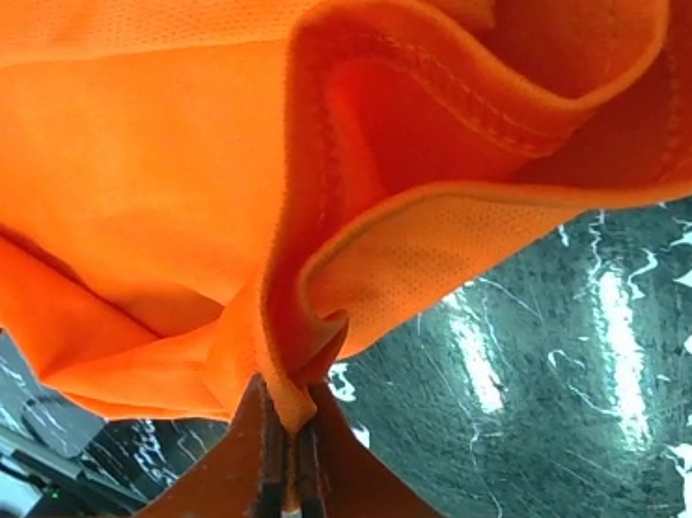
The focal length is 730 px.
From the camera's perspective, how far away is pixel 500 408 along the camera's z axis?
0.647 feet

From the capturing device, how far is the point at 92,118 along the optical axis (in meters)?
0.197

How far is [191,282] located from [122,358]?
0.051 metres

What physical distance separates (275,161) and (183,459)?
0.285 m

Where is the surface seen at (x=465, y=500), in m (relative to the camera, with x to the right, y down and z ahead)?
(0.040, 0.082, 0.247)

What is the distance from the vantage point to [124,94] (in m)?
0.181

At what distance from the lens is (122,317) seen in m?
0.278

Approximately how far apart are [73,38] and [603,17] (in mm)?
107

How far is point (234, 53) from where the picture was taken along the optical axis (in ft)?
0.493

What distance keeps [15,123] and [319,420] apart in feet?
0.527

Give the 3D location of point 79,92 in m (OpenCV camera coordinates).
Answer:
(-0.071, -0.044, 0.192)

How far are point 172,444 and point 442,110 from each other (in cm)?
33.0

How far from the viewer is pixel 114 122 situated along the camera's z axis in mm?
193

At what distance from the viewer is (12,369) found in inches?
19.18

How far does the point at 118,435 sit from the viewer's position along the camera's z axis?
451 mm

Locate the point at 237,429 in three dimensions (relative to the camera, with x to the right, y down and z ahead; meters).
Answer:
(-0.016, 0.025, 0.107)

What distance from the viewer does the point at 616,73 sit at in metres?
0.109

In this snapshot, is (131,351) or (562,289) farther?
(131,351)

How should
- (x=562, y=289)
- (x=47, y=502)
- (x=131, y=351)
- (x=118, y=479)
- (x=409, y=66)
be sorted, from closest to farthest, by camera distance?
(x=409, y=66) < (x=562, y=289) < (x=131, y=351) < (x=118, y=479) < (x=47, y=502)

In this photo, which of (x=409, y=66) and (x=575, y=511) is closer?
(x=409, y=66)

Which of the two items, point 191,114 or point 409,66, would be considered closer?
point 409,66

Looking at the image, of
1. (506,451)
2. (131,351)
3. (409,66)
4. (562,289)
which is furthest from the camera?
(131,351)

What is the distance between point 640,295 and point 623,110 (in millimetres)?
45
